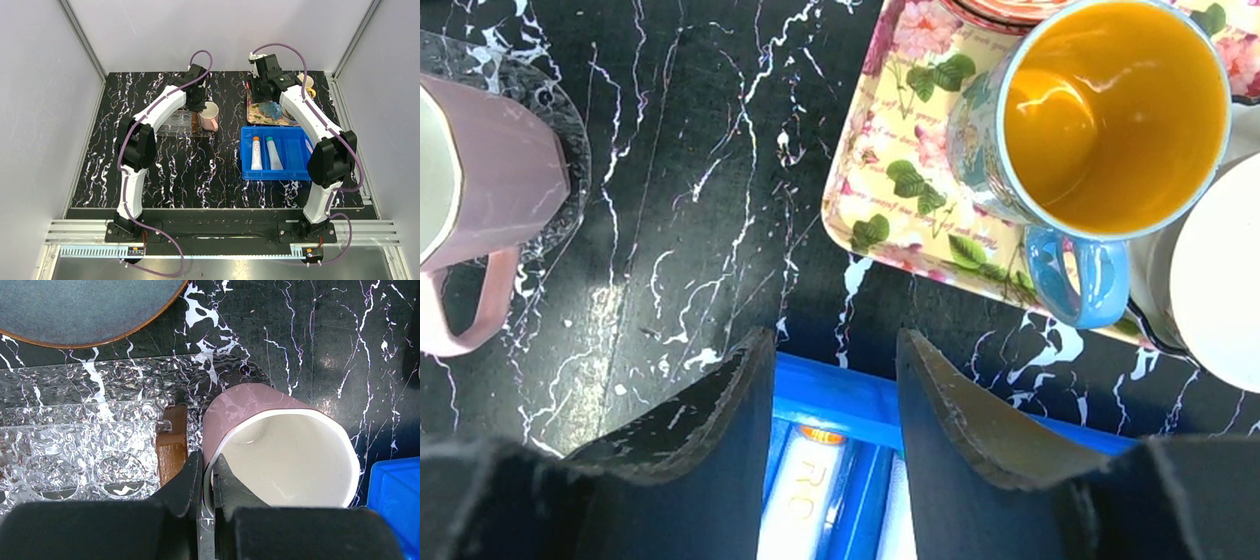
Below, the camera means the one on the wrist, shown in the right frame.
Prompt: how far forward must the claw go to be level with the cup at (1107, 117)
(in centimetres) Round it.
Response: 16 centimetres

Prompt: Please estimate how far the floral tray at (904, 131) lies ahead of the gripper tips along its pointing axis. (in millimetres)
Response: 183 millimetres

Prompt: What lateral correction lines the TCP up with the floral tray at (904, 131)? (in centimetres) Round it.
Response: right: 4 centimetres

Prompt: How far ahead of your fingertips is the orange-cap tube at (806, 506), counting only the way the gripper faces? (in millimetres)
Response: 25 millimetres

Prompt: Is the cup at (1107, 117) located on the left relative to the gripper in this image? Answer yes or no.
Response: no

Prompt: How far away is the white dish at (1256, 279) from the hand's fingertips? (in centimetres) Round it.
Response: 22 centimetres

